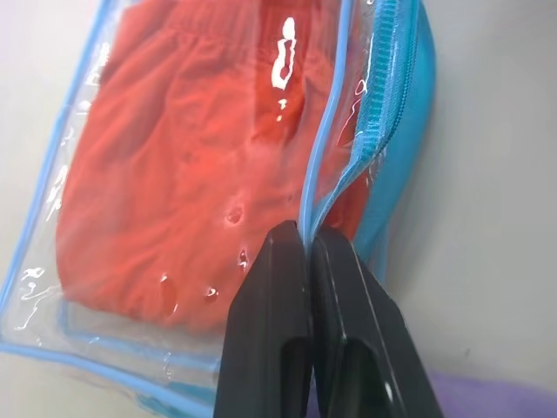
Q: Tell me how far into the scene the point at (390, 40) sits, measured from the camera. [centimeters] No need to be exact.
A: It's 10 cm away.
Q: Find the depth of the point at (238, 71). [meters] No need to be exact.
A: Close to 0.15 m.
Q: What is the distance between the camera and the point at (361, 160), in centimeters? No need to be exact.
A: That's 9 cm.
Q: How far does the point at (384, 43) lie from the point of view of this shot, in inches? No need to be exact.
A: The depth is 4 in.
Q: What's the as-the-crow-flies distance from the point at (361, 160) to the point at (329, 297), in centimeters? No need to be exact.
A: The distance is about 4 cm.
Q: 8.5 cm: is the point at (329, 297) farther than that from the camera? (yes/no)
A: No.
